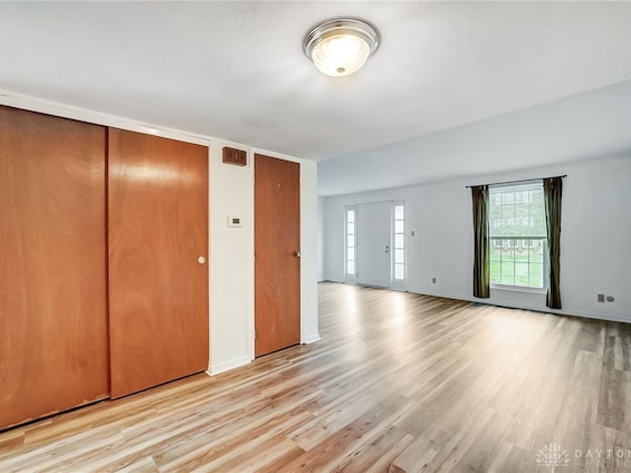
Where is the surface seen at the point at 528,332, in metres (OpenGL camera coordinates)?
(2.76, -1.26, -3.92)

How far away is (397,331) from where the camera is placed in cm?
393

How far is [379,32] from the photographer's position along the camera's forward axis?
135 cm

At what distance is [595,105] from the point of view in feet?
8.45

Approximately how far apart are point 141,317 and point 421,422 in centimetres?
227

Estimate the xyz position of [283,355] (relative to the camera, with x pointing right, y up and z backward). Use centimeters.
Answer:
(-36, -130, -317)

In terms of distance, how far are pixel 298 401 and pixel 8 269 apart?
2.20 metres

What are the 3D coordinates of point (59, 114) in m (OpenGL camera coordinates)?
(-1.81, 0.86, -1.98)

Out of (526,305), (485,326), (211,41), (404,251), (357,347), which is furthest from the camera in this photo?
(404,251)

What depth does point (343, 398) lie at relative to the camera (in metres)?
2.32

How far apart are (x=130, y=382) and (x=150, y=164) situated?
1.79m

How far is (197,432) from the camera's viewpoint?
6.15 ft

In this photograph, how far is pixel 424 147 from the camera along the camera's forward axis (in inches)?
150

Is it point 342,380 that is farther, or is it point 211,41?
point 342,380

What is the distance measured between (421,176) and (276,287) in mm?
3874

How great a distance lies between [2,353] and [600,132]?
5.63 m

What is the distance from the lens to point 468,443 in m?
1.83

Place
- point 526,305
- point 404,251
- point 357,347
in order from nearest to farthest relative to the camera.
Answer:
1. point 357,347
2. point 526,305
3. point 404,251

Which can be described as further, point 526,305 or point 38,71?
point 526,305

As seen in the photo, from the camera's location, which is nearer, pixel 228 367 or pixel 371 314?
pixel 228 367

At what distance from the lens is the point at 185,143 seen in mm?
2592

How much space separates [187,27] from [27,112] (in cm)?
151

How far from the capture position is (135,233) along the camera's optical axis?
2316mm
